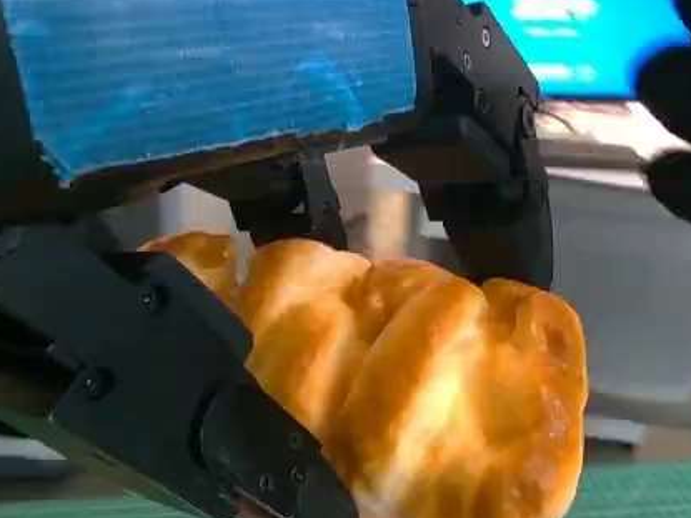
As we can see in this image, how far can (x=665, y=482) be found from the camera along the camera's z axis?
1.517 feet

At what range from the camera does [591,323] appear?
40.29 inches

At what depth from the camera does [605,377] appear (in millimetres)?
1063

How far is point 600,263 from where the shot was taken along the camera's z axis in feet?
3.21

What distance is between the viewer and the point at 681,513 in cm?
43.0

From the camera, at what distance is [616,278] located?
983 millimetres

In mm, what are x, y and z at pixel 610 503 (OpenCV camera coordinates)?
(184, 171, 441)

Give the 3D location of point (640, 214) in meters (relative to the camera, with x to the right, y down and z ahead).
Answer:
(0.440, -0.067, 0.935)

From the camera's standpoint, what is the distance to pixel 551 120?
1.21 m

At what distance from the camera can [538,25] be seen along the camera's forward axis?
108.8 centimetres

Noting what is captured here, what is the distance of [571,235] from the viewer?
38.22 inches

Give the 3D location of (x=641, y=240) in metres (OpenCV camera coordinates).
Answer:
(0.450, -0.027, 0.951)
